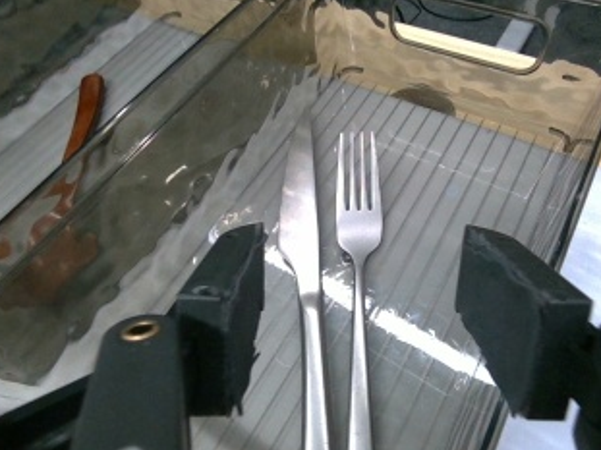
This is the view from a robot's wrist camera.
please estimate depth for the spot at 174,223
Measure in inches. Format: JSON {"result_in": 8}
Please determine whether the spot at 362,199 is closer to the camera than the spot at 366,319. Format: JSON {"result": false}
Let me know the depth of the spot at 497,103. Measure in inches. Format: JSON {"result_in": 9}
